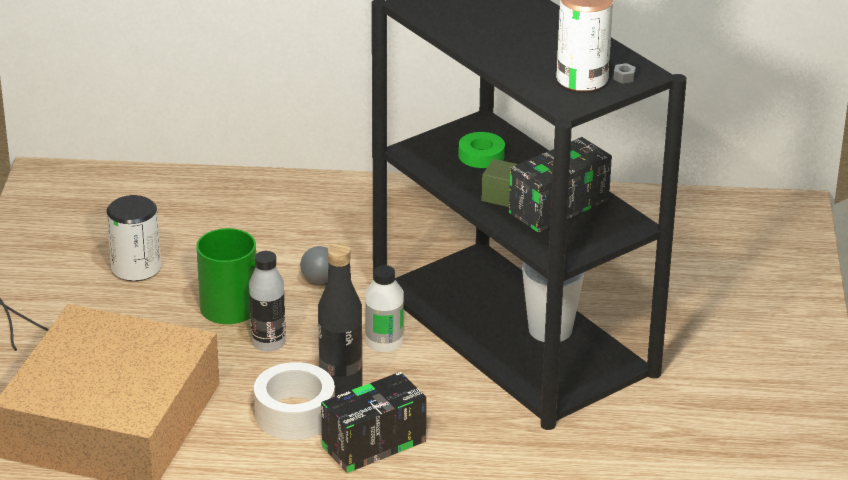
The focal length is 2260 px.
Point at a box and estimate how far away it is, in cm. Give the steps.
Location: (373, 421)
Endpoints: (322, 442), (426, 400)
Size in pixels = sqrt((426 - 322)**2 + (442 - 400)**2) = 112 px
True size ~ 15.0 cm
Depth = focal length * true size / size in pixels = 2260 * 15.0 / 112 = 302.7 cm
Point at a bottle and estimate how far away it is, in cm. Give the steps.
Location: (267, 304)
Endpoints: (250, 301), (284, 300)
Size in pixels = sqrt((284 - 250)**2 + (301 - 300)**2) = 34 px
True size ~ 4.8 cm
Depth = focal length * true size / size in pixels = 2260 * 4.8 / 34 = 319.1 cm
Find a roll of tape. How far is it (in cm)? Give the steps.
Location: (291, 386)
Endpoints: (254, 401), (324, 401)
Size in pixels = 324 - 254 = 70 px
True size ~ 9.4 cm
Depth = focal length * true size / size in pixels = 2260 * 9.4 / 70 = 303.5 cm
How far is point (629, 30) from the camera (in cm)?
343.0
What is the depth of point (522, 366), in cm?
316.9
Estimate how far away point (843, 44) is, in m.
3.42
